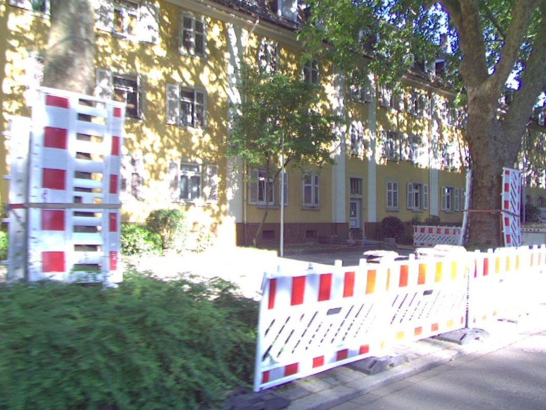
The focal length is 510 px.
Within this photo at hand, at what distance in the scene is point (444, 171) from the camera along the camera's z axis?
36.5 metres

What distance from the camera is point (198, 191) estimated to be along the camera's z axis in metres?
21.3

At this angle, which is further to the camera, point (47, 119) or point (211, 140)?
point (211, 140)

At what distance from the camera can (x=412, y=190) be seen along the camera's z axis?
1309 inches

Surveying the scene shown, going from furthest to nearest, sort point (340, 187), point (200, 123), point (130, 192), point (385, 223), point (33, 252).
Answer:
point (385, 223) > point (340, 187) > point (200, 123) > point (130, 192) > point (33, 252)

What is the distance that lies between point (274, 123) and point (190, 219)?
4976mm

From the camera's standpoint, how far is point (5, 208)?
5065mm

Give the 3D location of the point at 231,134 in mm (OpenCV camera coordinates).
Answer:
(-1633, -2635, 19803)

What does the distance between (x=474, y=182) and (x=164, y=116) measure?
1140 cm

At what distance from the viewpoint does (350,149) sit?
28.4 meters

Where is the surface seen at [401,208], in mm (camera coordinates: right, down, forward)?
(7783, 233, 32451)

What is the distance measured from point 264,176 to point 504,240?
1264 cm

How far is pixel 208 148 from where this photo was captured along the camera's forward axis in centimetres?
2128

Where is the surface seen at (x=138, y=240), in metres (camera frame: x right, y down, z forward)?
(-4.12, 1.05, 15.26)

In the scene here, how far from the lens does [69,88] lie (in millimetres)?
5047

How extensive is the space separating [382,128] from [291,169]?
843 cm

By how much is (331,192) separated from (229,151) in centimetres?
957

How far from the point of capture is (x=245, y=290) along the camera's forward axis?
10.5m

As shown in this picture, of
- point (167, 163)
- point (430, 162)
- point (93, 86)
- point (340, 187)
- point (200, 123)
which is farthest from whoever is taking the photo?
point (430, 162)

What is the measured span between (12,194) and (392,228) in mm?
26005

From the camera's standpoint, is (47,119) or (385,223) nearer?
(47,119)

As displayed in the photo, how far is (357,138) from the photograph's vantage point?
2890 cm

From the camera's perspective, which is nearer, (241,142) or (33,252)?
(33,252)
